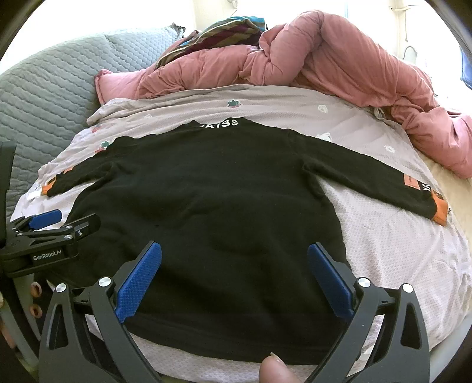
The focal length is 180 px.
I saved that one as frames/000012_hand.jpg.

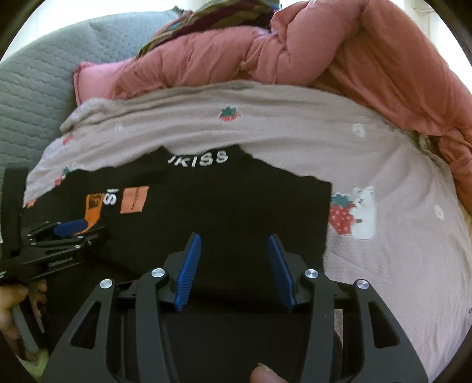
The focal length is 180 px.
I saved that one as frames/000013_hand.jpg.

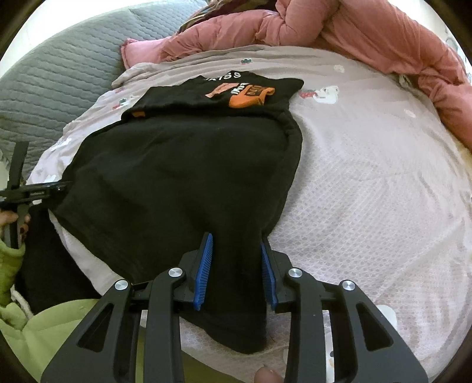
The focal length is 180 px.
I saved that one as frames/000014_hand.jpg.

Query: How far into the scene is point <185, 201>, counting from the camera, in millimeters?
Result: Estimated at 147 millimetres.
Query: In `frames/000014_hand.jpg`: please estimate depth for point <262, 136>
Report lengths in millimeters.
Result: About 192 millimetres.
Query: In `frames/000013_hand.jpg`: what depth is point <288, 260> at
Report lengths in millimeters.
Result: Roughly 90 millimetres from the viewpoint.
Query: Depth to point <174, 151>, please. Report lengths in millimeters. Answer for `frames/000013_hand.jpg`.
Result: The camera is 295 millimetres from point <174, 151>.
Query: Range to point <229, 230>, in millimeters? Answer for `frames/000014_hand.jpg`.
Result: 125 millimetres.
